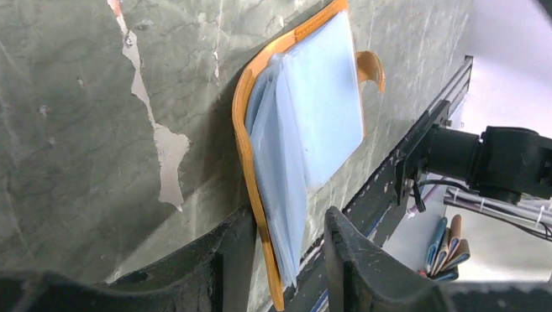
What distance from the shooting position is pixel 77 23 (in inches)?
4.32

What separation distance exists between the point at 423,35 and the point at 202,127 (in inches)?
12.15

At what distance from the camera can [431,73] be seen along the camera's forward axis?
1.449ft

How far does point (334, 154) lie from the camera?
23.5 centimetres

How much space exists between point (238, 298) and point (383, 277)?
4.8 cm

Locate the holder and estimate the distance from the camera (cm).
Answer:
[301,125], 20.3 cm

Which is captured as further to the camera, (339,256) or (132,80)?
(132,80)

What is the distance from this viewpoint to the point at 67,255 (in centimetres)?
12.2

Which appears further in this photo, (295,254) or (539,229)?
(539,229)

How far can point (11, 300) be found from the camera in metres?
0.034

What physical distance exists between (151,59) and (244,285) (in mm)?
84

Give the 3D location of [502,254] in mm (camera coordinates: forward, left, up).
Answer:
(983, -653, -285)

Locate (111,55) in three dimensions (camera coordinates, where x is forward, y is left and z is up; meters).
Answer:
(0.120, 0.052, 0.032)

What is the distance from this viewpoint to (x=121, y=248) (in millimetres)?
138

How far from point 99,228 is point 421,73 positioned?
376 mm

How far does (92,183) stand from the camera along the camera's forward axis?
0.124m

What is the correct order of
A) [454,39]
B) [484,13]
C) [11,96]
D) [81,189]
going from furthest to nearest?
1. [484,13]
2. [454,39]
3. [81,189]
4. [11,96]

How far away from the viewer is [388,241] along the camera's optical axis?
0.443 meters
